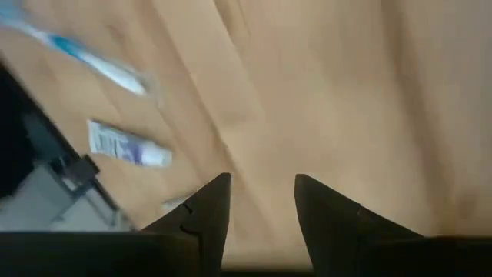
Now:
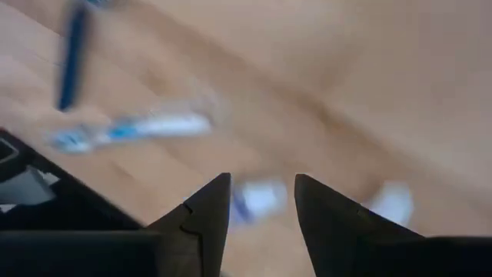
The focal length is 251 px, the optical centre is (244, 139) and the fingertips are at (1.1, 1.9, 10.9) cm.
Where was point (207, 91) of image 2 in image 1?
[153, 73]
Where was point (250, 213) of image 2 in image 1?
[144, 161]
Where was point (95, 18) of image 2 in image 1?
out of view
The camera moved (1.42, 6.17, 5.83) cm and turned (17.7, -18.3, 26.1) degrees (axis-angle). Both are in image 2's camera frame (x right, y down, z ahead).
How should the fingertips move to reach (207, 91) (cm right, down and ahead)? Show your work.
Same point in image 1: (153, 73)
Lens distortion: small
Corrected for the turn = (153, 73) rotated by (-17.7, 18.3, -26.1) degrees = (234, 177)
Disparity in y = 177 - 91 = 86 px
Pixels from centre = 177 - 139 = 38 px
Depth = (focal length * move down - pixels from centre * move ahead) / disparity = (251 * 6.17 - 38 * 5.83) / 86 = (1548.67 - 221.54) / 86 = 1327.13 / 86 = 15.4 cm
Right of the camera = (x - centre x) * depth / focal length = (207 - 244) * 15.4 / 251 = -2.3 cm
Down from the camera = (y - centre y) * depth / focal length = (91 - 139) * 15.4 / 251 = -2.9 cm
Offset = (right, down, depth) - fingertips = (-2.3, -2.9, 15.4) - (1.1, 1.9, 10.9) = (-3.4, -4.8, 4.5) cm
Between the fingers? no
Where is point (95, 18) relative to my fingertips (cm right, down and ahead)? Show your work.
Same point in image 1: out of view, so can't triangulate
Depth by eye ~ 16.5 cm
Right of the camera ~ -9.9 cm
Down from the camera ~ -8.1 cm
Offset = (right, down, depth) - fingertips = (-9.9, -8.1, 16.5) - (1.1, 1.9, 10.9) = (-11.0, -10.0, 5.6) cm
Between the fingers? no
